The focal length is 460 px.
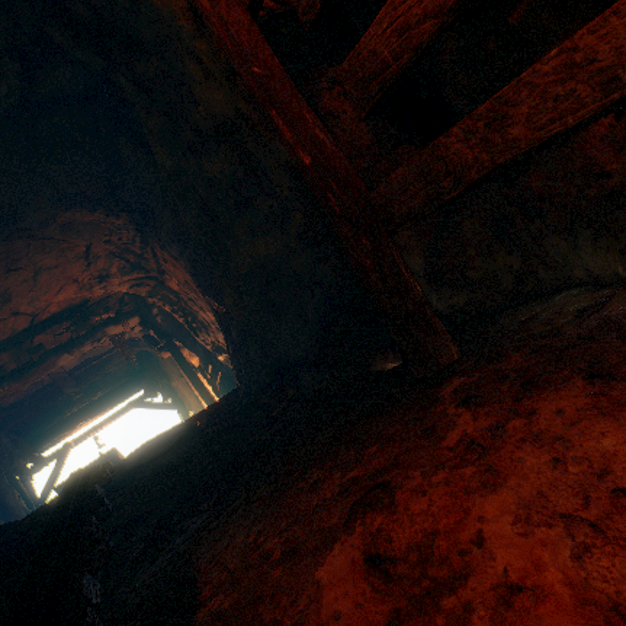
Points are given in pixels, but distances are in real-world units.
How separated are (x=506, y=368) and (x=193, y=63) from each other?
3.62m

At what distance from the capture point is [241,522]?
2.24m

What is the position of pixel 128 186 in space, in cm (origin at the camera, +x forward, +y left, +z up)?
(739, 288, 204)

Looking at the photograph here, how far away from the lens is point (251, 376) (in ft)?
18.2

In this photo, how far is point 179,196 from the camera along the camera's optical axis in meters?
5.77

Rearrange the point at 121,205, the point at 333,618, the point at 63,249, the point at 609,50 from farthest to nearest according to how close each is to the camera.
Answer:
1. the point at 63,249
2. the point at 121,205
3. the point at 333,618
4. the point at 609,50

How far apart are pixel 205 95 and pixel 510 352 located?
3.53 m

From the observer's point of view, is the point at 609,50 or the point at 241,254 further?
the point at 241,254

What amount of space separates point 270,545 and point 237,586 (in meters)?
0.16

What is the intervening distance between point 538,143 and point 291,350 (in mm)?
4079

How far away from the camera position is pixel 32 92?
567 cm

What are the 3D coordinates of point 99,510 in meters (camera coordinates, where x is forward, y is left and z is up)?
(3.09, 1.26, -1.15)

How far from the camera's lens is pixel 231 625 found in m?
1.60

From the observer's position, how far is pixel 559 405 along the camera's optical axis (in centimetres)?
145

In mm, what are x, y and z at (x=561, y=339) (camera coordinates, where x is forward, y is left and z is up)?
(1856, -1024, -100)

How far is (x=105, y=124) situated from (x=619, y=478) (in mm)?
7531

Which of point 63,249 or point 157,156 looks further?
point 63,249

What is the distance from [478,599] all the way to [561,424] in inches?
22.3

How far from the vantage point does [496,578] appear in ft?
3.58

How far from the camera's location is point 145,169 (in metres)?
7.02

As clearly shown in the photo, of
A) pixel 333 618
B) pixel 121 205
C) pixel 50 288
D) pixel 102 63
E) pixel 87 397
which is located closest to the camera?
pixel 333 618

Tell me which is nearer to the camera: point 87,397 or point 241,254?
point 241,254

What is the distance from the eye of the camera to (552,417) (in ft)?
4.68
